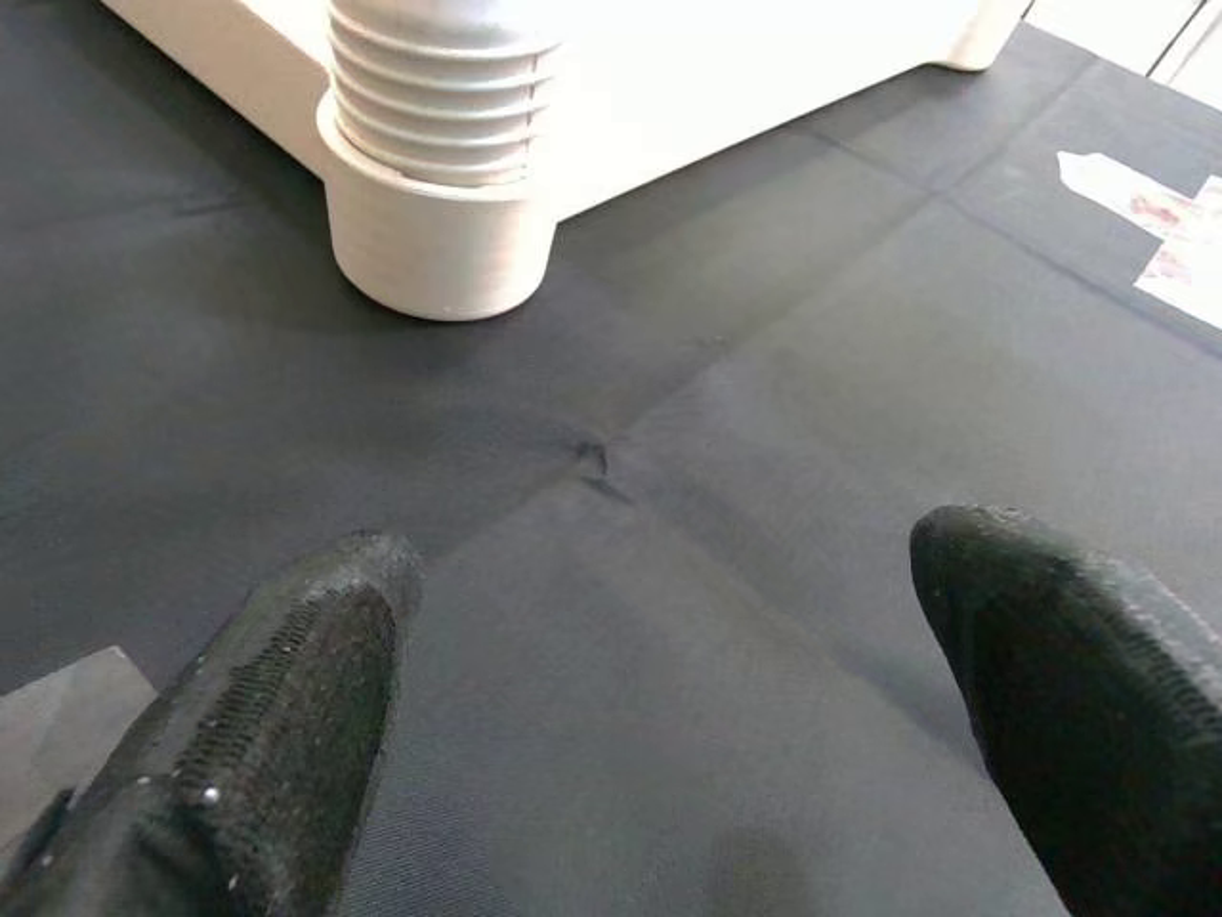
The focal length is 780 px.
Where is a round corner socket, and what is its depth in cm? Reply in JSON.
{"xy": [443, 253], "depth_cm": 19.6}
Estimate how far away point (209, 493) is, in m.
0.167
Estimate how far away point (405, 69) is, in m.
0.156
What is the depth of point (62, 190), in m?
0.215
